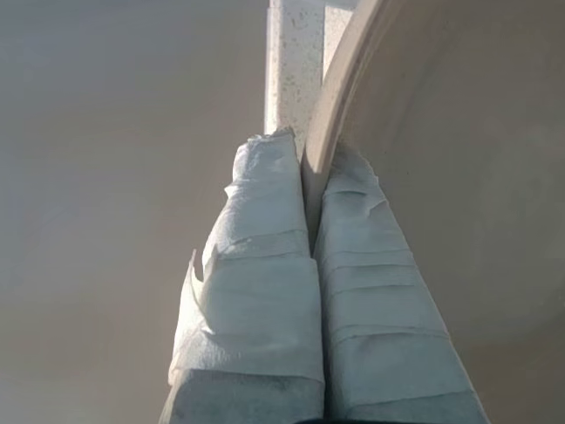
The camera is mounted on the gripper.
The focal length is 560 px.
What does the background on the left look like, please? A plain, blurry grey-brown surface
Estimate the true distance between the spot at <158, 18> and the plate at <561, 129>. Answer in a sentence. The distance is about 329 millimetres.
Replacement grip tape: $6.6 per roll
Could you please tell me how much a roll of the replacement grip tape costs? $6.6 per roll
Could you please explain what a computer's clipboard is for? It temporarily holds copied or cut data so that it can be pasted elsewhere.
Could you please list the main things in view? Two wrapped gripper fingers, a curved-rimmed object, a pale speckled bar
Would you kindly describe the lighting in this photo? Bright light falls on the top of the scene, while the lower parts are in softer shade.
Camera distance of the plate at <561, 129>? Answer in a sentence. It's about 176 millimetres away.
